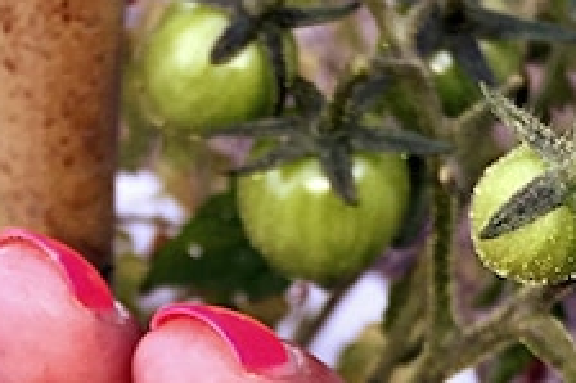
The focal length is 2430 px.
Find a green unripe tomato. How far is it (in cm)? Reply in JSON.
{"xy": [322, 217], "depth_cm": 29.0}
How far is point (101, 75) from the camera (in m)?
0.286
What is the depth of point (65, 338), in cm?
28.2
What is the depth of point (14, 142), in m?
0.297
